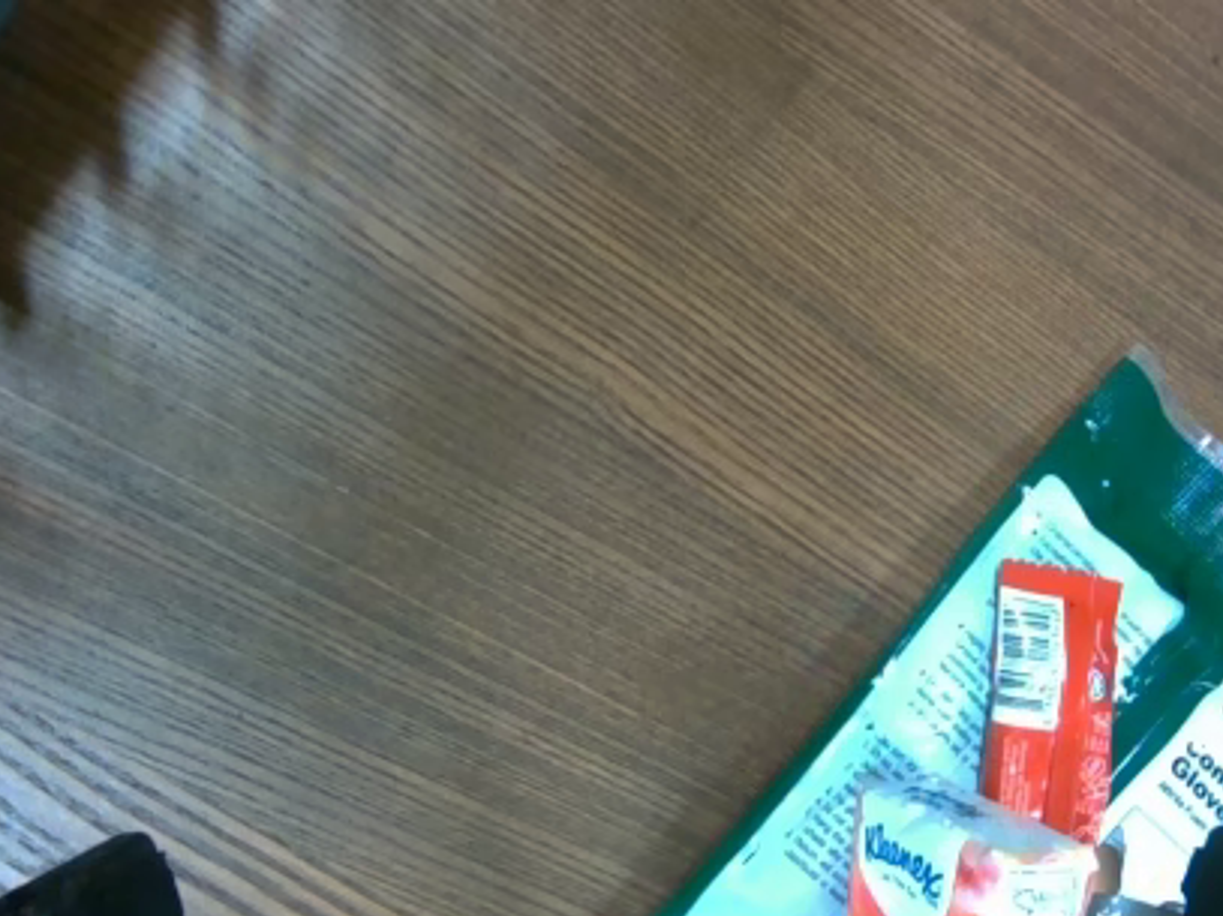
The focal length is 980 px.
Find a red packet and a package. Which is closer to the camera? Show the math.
Red packet: at (1056, 656), depth: about 23.0 cm
Package: at (969, 875), depth: about 18.9 cm
Depths: 18.9 < 23.0
Answer: package
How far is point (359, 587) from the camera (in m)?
0.220
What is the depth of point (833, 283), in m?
0.242
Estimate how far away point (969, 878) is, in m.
0.189
